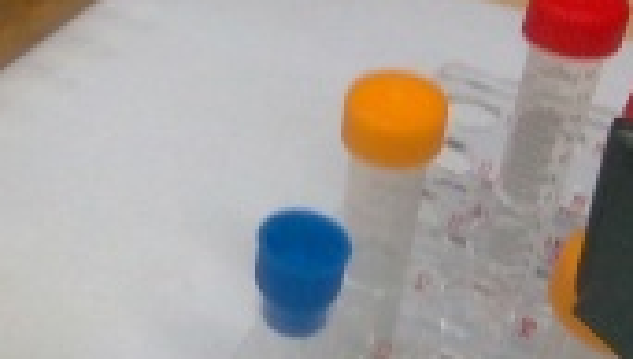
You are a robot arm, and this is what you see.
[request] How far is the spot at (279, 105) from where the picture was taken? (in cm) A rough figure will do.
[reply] It's roughly 37 cm from the lens.
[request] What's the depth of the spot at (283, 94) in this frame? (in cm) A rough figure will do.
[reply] The depth is 37 cm.
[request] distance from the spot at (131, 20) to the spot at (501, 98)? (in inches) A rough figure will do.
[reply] It's about 9 in.
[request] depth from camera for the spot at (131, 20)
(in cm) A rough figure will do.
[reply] 41 cm from the camera.
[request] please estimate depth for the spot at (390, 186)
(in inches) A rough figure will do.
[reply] The spot at (390, 186) sits about 7 in away.
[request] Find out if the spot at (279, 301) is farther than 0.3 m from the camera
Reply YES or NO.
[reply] NO
